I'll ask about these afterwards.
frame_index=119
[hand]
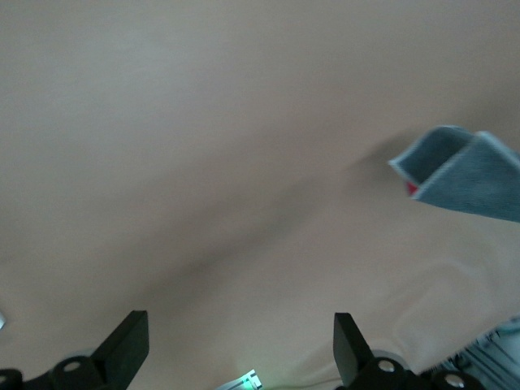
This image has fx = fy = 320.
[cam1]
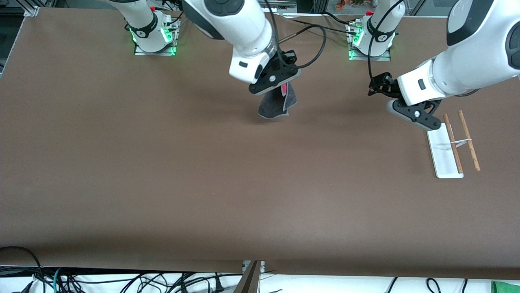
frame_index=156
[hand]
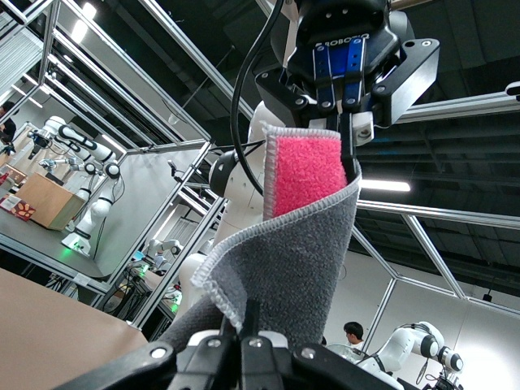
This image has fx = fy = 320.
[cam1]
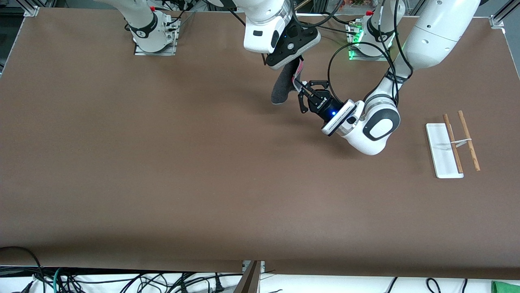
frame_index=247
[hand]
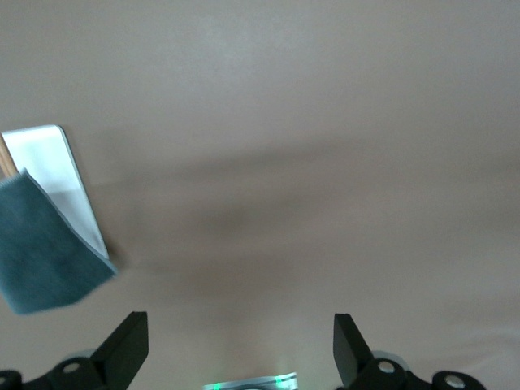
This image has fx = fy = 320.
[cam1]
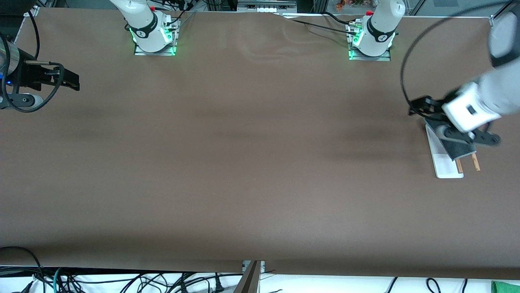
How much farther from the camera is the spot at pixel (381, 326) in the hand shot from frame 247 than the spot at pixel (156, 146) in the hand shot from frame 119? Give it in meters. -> 0.158 m
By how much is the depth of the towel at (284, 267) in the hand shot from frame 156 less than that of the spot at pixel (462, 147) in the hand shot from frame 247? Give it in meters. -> 0.385 m
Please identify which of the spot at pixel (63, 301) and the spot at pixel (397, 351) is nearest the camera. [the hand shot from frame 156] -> the spot at pixel (63, 301)
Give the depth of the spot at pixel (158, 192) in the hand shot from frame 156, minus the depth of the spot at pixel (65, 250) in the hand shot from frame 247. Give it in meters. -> 1.884 m
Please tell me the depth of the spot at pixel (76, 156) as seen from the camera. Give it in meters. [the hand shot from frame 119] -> approximately 0.457 m
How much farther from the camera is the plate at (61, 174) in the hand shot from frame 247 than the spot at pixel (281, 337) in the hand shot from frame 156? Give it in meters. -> 0.366 m
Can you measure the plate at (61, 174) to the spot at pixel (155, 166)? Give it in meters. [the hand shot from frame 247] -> approximately 0.149 m
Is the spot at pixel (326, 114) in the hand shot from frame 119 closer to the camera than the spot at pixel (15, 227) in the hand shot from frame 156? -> yes
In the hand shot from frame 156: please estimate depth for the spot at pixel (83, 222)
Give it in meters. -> approximately 2.330 m
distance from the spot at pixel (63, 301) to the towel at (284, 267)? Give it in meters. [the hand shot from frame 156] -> approximately 1.327 m
